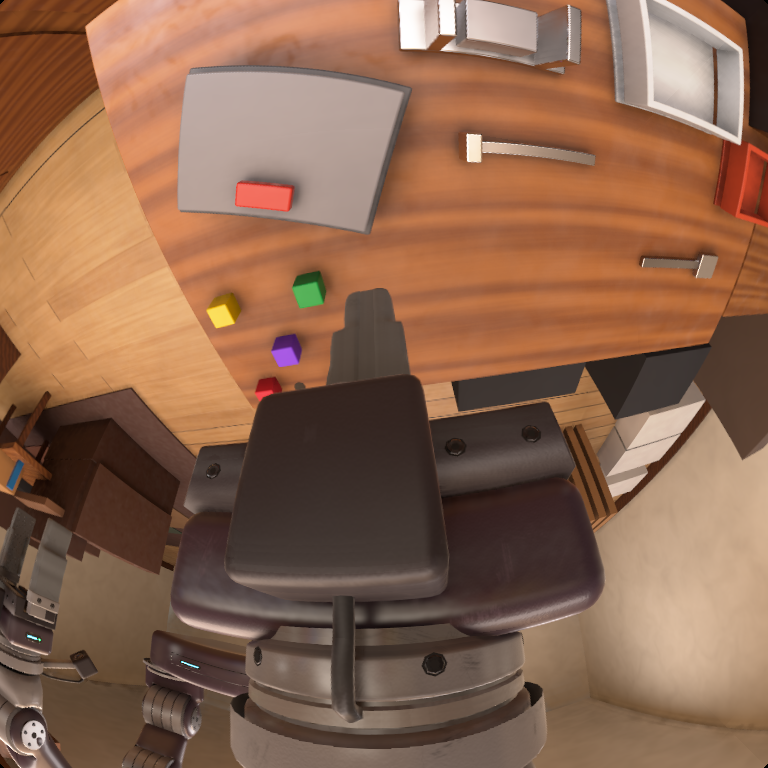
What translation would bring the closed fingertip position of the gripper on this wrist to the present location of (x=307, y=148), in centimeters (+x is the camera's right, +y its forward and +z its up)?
(-4.5, 1.7, 12.2)

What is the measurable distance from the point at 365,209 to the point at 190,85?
0.531 ft

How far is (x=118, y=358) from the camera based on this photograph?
1.305 metres

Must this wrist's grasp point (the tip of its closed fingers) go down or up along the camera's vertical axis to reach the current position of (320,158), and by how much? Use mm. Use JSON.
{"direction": "up", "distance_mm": 116}

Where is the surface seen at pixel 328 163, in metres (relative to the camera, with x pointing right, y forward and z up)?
(-0.037, 0.181, 0.147)

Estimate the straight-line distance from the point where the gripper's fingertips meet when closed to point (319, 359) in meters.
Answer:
0.247

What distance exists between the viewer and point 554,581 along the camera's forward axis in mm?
44

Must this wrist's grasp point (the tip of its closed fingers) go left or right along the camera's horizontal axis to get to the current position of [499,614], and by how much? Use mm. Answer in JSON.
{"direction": "right", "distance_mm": 25}

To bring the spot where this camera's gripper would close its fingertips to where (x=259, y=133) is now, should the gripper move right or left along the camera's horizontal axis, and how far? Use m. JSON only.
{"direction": "left", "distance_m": 0.077}

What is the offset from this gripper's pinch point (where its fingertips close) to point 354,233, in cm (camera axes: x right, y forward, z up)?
(-2.2, 12.5, 10.6)

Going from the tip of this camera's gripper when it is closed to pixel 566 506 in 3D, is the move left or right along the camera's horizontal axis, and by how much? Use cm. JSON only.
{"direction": "right", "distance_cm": 4.1}

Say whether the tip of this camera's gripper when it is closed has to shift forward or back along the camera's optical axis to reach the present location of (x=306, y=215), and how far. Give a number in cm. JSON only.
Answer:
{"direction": "forward", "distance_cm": 5.3}

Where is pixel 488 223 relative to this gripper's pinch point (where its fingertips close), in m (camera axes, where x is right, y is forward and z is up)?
(0.105, 0.118, 0.119)

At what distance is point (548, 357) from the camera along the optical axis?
401 mm

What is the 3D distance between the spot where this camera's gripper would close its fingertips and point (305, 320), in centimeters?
21.3

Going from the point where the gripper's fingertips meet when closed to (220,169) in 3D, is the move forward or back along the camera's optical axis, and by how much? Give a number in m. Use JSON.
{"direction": "forward", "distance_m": 0.019}

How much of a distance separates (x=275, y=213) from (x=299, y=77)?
0.101 m

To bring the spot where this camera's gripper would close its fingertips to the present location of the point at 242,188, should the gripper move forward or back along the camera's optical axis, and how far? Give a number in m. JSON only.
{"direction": "forward", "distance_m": 0.020}

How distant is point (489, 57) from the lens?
153 millimetres

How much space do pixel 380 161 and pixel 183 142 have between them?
0.468ft
